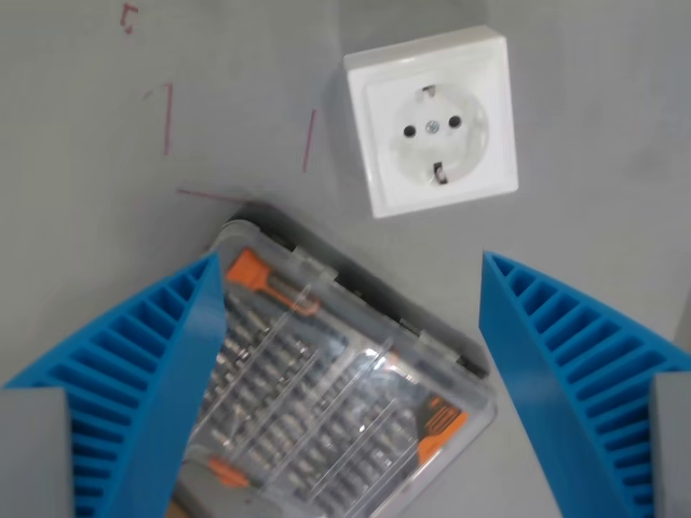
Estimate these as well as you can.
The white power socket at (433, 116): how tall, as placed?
Approximately 51 millimetres
